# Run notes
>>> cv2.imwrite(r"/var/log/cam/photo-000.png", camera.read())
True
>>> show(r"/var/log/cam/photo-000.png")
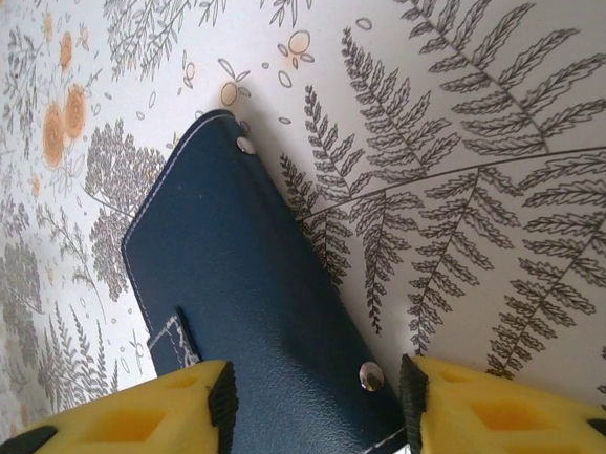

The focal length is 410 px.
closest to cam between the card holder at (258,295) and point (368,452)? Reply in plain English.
Comparing the card holder at (258,295) with point (368,452), the nearer to the camera is point (368,452).
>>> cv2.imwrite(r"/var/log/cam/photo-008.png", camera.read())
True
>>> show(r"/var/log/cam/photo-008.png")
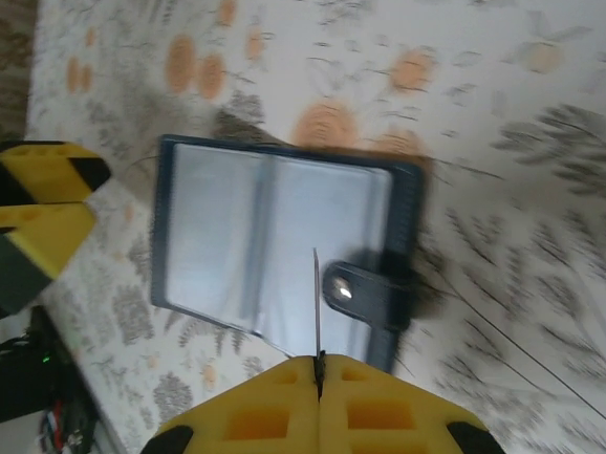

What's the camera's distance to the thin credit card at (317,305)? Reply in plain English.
Looking through the camera, the thin credit card at (317,305) is about 186 mm away.
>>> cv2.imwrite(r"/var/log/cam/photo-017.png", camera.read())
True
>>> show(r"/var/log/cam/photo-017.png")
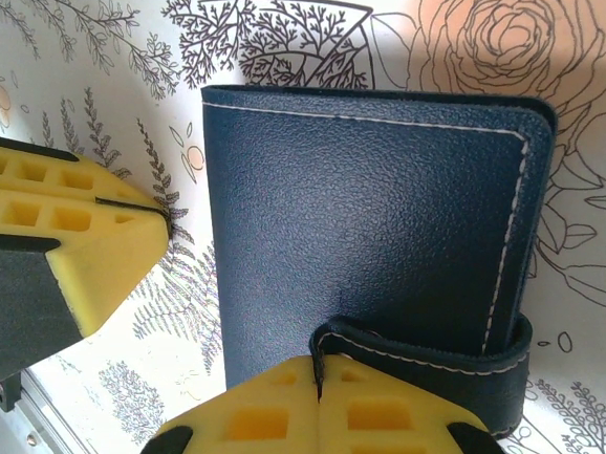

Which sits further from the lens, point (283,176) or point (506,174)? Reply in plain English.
For point (506,174) versus point (283,176), the deeper object is point (283,176).
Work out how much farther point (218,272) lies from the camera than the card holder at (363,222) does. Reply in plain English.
The depth gap between the card holder at (363,222) and the farther point (218,272) is 35 mm.
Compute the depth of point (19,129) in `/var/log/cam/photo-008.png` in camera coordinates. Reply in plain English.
The depth of point (19,129) in `/var/log/cam/photo-008.png` is 612 mm.
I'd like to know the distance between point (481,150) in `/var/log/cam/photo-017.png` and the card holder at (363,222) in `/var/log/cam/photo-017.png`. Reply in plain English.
The actual distance between point (481,150) in `/var/log/cam/photo-017.png` and the card holder at (363,222) in `/var/log/cam/photo-017.png` is close to 26 mm.
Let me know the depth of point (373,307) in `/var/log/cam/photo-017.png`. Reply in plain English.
Judging by eye, point (373,307) in `/var/log/cam/photo-017.png` is 85 mm from the camera.
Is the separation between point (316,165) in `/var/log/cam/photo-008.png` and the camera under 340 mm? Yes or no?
Yes.
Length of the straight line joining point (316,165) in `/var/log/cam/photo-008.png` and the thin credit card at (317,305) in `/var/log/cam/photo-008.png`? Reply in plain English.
The distance from point (316,165) in `/var/log/cam/photo-008.png` to the thin credit card at (317,305) in `/var/log/cam/photo-008.png` is 64 mm.
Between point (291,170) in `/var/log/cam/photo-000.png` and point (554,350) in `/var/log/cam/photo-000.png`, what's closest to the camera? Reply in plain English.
Of point (291,170) in `/var/log/cam/photo-000.png` and point (554,350) in `/var/log/cam/photo-000.png`, nearest the camera position is point (554,350) in `/var/log/cam/photo-000.png`.
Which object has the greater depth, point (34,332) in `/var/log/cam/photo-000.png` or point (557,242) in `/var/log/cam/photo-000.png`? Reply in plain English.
Between point (34,332) in `/var/log/cam/photo-000.png` and point (557,242) in `/var/log/cam/photo-000.png`, the one lying at greater depth is point (34,332) in `/var/log/cam/photo-000.png`.
